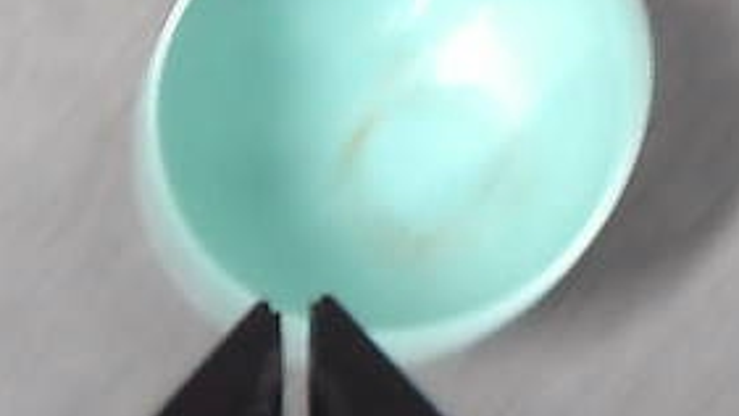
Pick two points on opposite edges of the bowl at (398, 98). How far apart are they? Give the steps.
Physical size ≈ 11.8 cm
Edge pixels: (159, 43), (636, 150)
Size in pixels = sqrt((636 - 159)^2 + (150 - 43)^2) = 489 px
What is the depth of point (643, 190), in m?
0.303
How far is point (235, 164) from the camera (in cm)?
31.2
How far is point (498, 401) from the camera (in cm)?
29.7
